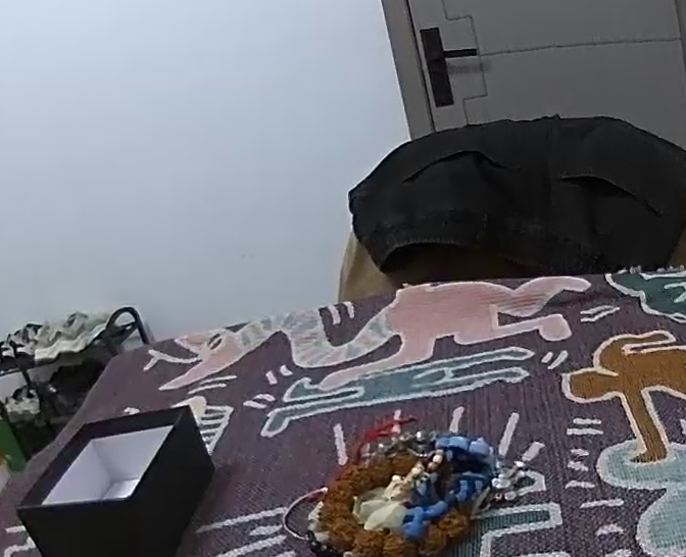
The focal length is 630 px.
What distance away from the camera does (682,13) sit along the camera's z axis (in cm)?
157.6

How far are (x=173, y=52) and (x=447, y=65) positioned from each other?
0.830 meters

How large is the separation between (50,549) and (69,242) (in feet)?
6.218

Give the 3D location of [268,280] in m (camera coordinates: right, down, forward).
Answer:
(-0.239, 0.001, 2.038)

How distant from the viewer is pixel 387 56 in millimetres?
1772

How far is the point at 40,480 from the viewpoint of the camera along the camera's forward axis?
40.3cm

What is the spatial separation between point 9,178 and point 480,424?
211.8cm

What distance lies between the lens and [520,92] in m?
1.742

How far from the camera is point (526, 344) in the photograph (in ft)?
1.813

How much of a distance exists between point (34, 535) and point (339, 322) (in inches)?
15.27

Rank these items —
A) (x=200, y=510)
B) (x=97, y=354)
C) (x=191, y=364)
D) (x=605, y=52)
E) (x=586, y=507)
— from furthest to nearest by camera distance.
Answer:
(x=97, y=354) → (x=605, y=52) → (x=191, y=364) → (x=200, y=510) → (x=586, y=507)

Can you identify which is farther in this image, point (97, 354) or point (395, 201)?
point (97, 354)

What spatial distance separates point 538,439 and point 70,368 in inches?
77.42

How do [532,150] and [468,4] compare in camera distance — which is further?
[468,4]

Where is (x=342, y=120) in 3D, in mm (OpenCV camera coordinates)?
(-8, -476, 1851)

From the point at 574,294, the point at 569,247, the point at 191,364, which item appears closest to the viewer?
the point at 574,294

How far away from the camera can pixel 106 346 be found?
6.473 feet

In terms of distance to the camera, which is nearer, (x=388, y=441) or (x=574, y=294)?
(x=388, y=441)

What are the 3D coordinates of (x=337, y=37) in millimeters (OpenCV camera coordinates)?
(-30, -720, 1772)

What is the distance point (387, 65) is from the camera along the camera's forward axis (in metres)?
1.781

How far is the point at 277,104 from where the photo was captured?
185.8 centimetres

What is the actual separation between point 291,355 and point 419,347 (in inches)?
5.48

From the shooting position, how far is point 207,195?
197.2cm
